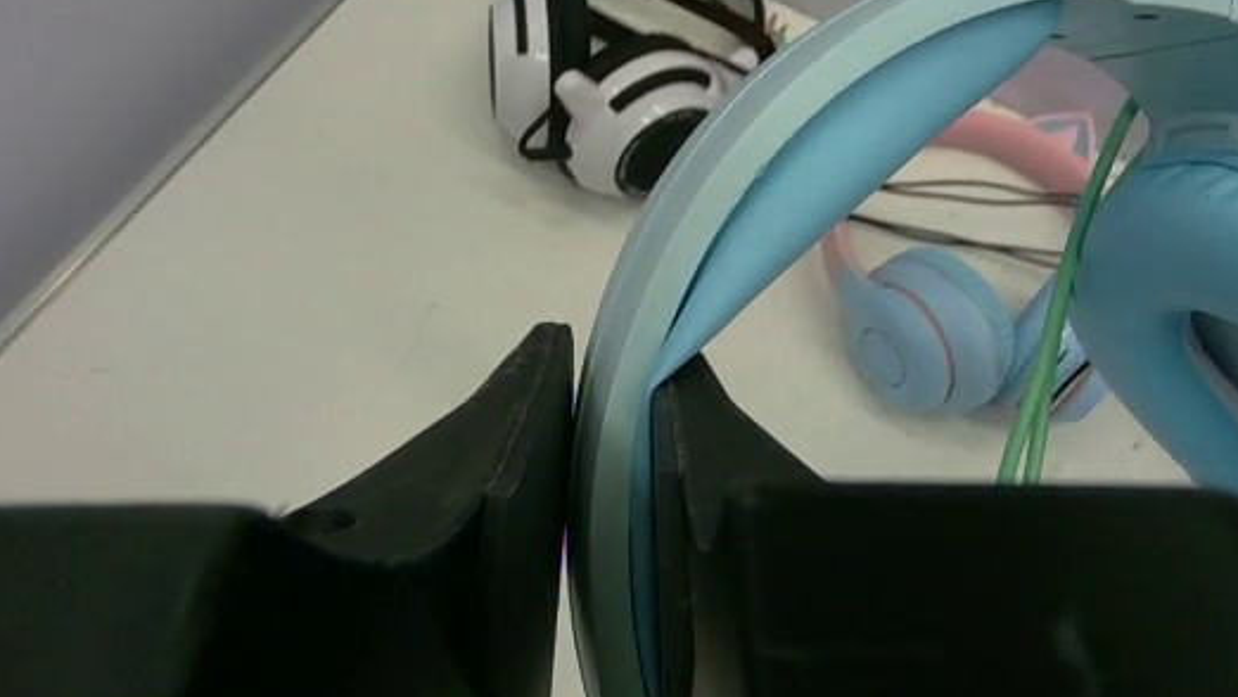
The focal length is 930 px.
Prompt: If this photo were turned upside down, would the ear cup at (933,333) show up to the right or left of the headphones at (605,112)?
Response: left

Prompt: Supposing the image were spun a quarter turn twice, would the ear cup lie to the right or left of the headphones?
Response: left

